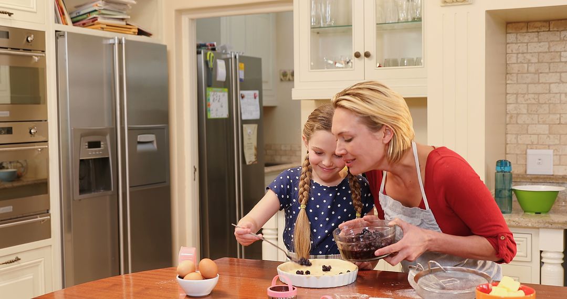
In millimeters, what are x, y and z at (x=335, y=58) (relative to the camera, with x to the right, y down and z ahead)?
(292, -509, 3330)

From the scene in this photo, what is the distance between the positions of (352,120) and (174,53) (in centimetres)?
267

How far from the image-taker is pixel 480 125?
2.76m

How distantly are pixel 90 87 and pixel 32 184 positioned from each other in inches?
25.8

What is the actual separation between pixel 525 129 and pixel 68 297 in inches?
99.1

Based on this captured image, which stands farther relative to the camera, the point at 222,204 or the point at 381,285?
the point at 222,204

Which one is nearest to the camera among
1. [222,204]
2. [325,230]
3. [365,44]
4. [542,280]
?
[325,230]

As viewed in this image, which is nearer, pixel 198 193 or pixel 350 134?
pixel 350 134

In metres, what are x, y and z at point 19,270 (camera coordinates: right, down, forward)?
(-1.42, 0.65, 3.21)

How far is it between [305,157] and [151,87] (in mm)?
2031

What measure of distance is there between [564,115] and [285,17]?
11.0 feet

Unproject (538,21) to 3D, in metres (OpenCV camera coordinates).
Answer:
(1.35, -0.68, 3.15)

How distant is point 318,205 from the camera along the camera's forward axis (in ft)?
7.02

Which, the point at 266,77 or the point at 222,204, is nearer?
the point at 222,204

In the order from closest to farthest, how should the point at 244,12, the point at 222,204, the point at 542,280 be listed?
the point at 542,280
the point at 244,12
the point at 222,204

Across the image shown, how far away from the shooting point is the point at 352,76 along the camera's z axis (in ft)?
10.7

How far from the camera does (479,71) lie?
275 cm

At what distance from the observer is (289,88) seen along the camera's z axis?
19.2 ft

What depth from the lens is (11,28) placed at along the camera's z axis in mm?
3100

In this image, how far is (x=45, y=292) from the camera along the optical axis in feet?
10.9

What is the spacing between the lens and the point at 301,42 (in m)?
3.35

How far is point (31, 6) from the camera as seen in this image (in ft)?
10.6

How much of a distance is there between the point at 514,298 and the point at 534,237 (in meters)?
1.60
